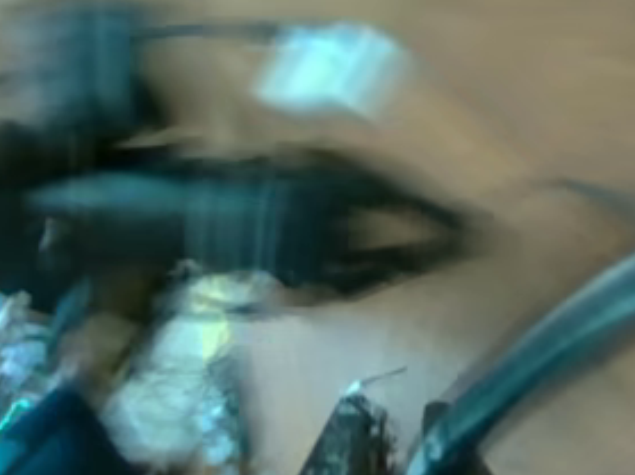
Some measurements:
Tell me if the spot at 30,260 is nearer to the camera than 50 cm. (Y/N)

Y.

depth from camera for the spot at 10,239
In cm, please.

The depth is 32.9 cm.

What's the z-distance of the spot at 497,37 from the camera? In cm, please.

The camera is 76.8 cm from the spot at 497,37.

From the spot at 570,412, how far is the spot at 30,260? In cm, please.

approx 35.1 cm

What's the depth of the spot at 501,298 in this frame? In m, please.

It's about 0.602 m away.

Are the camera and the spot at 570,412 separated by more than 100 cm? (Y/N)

N.

